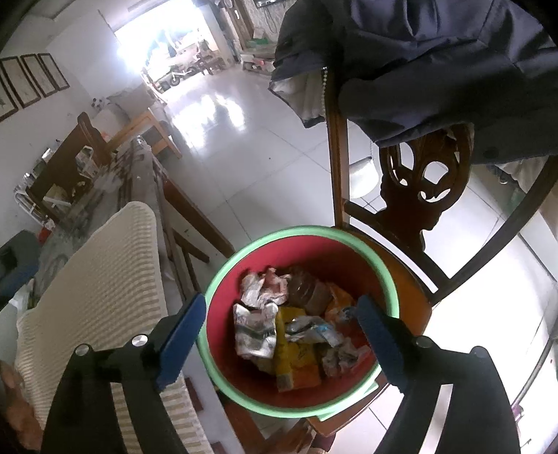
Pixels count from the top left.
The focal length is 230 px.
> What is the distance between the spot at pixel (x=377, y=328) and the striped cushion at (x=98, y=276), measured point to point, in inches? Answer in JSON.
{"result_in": 15.5}
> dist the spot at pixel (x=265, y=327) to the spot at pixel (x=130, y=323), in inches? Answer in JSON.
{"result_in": 7.1}
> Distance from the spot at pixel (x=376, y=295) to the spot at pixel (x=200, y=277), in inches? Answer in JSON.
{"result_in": 40.5}
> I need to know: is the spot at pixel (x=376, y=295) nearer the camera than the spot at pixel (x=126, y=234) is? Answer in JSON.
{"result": true}
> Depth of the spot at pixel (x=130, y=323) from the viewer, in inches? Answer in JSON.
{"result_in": 8.1}
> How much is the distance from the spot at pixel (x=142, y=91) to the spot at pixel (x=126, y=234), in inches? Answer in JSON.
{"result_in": 137.0}
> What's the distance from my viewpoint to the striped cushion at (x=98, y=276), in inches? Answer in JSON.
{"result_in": 10.8}
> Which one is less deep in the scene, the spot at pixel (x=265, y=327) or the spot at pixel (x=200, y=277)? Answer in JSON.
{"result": "spot at pixel (x=265, y=327)"}
